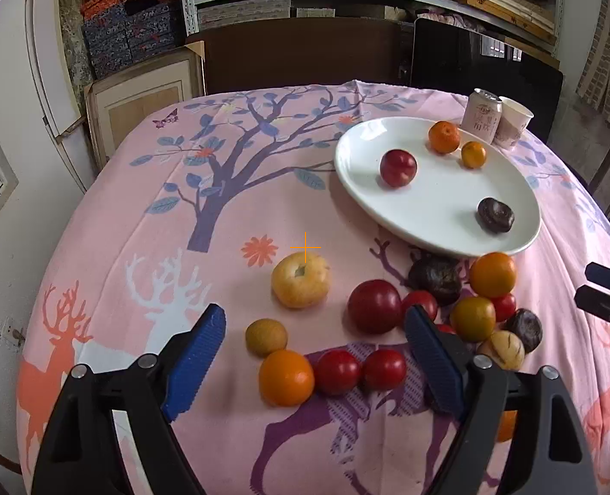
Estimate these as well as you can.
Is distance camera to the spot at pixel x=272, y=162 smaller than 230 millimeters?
no

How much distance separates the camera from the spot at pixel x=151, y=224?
approximately 256 millimeters

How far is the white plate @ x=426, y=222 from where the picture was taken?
approximately 242 millimeters

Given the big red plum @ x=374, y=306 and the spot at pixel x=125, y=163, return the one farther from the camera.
the spot at pixel x=125, y=163

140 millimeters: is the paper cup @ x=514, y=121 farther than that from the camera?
yes

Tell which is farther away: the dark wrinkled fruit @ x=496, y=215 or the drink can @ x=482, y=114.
the drink can

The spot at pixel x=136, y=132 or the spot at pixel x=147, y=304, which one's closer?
the spot at pixel x=147, y=304

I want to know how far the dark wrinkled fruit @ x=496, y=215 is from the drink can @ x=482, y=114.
approximately 225 millimeters

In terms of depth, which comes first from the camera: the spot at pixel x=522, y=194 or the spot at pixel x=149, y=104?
the spot at pixel x=522, y=194

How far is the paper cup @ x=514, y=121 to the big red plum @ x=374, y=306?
approximately 421 millimeters

